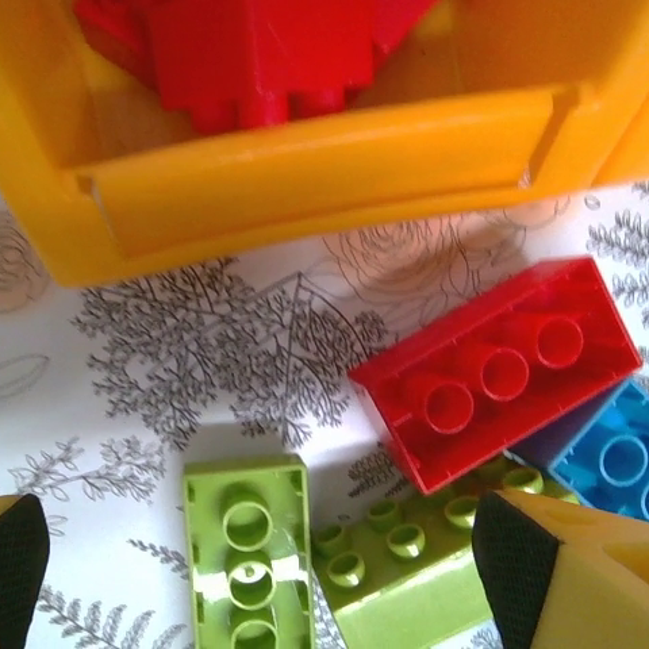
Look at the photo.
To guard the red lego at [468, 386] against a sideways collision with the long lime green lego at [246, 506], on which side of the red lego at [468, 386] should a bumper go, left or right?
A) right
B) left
B) left
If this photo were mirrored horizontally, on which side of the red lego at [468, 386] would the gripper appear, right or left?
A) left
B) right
B) right
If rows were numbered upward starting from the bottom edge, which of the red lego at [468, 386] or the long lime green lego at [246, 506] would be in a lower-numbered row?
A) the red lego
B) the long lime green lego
B) the long lime green lego
